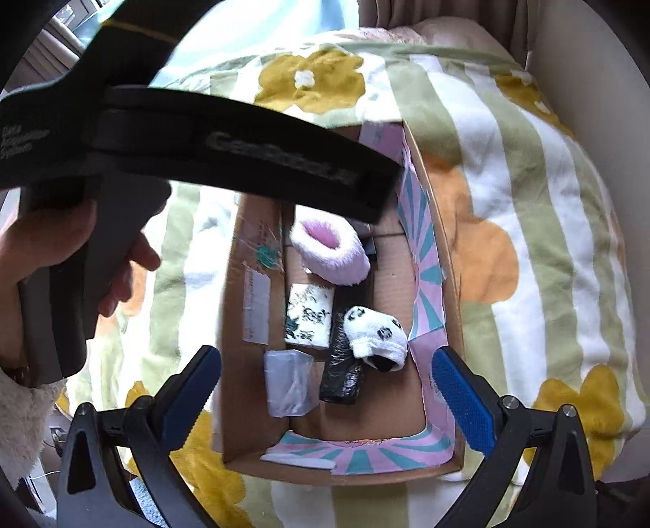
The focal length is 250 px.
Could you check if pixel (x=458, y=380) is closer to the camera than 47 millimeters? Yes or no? No.
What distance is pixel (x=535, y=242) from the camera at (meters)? 0.232 meters.
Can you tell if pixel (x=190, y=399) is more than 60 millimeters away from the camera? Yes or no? Yes.
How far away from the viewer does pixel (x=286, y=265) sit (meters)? 0.294 meters.
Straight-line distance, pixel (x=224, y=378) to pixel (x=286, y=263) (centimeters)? 16.4 centimeters.
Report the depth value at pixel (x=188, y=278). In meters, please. 0.321 meters.
